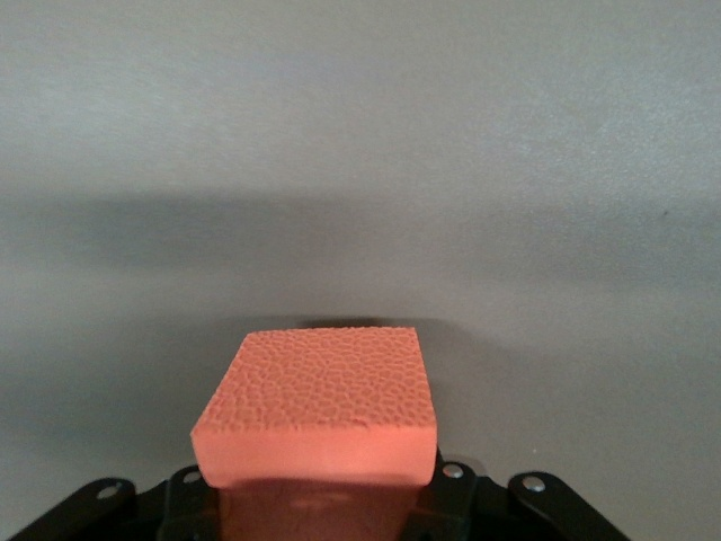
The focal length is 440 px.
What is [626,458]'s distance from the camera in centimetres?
17.2

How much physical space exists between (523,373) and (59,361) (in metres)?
0.201

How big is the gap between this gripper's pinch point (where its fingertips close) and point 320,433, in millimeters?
60

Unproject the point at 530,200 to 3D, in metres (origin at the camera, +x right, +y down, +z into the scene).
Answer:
(0.060, -0.026, 0.157)

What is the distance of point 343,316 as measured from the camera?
17.4cm

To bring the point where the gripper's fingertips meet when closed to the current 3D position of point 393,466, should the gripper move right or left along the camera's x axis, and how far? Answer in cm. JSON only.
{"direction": "right", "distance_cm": 1.8}

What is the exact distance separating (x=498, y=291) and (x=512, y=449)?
0.222 ft

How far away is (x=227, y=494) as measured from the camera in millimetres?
111

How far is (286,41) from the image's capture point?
155mm

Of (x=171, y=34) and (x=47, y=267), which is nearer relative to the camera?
(x=171, y=34)

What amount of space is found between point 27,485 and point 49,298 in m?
0.103

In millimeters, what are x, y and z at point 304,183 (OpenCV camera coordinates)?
(-22, -33, 164)

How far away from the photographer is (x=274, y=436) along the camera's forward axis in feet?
0.353

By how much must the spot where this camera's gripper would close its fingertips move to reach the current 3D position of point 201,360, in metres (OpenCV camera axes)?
(-0.059, -0.022, 0.022)

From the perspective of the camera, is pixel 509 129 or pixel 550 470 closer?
pixel 509 129

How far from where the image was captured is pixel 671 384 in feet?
0.542

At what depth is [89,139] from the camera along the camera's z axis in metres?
0.167

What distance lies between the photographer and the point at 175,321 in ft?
0.599

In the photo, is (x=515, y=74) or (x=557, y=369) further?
(x=557, y=369)

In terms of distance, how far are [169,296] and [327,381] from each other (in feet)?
0.297

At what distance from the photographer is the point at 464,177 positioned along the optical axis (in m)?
0.158

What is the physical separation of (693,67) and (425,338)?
0.131 meters

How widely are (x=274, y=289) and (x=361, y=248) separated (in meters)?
0.039

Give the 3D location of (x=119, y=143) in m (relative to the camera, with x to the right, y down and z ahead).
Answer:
(-0.094, -0.049, 0.166)

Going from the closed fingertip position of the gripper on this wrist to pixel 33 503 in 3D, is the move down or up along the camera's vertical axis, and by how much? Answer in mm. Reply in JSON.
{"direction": "down", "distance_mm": 56}
